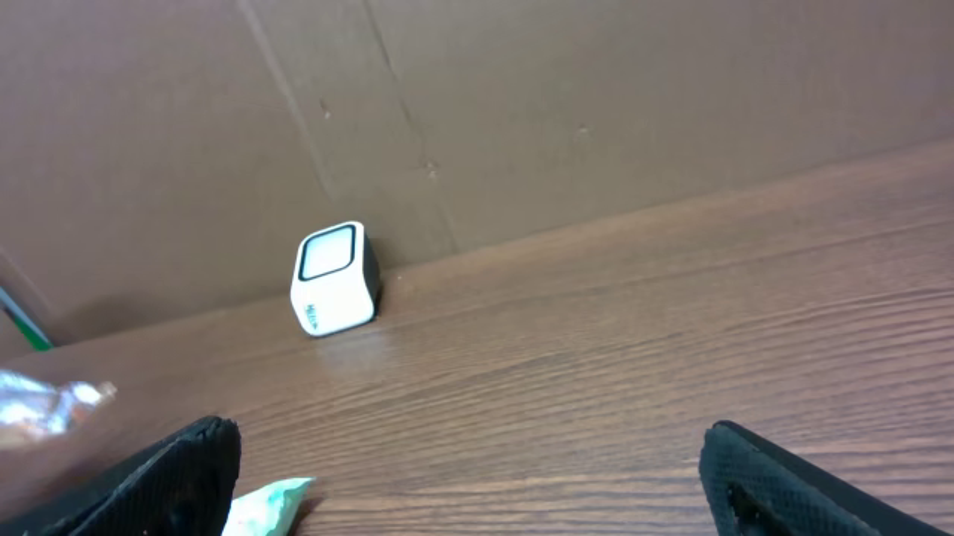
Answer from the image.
### how much further forward from the jaw tips to the teal packet
(Unit: millimeters) A rough figure will do.
About 146 mm

### Determine the lateral and vertical displacement of the end effector required to align it with the teal packet in the gripper's frame. (Unit: millimeters) A rough figure will do.
138 mm to the left and 205 mm down

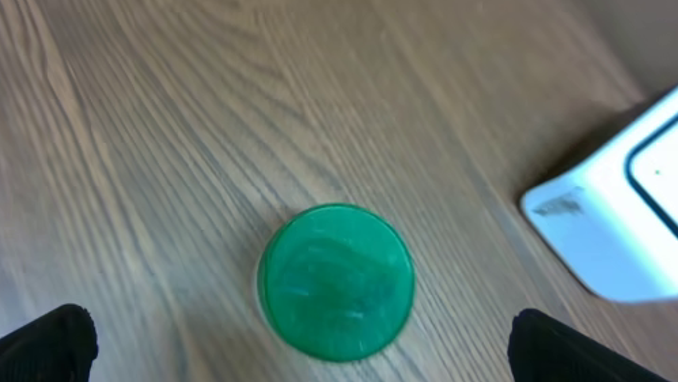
### how much further forward from the jaw tips to the green lid
(Unit: millimeters) A rough figure will do.
About 75 mm

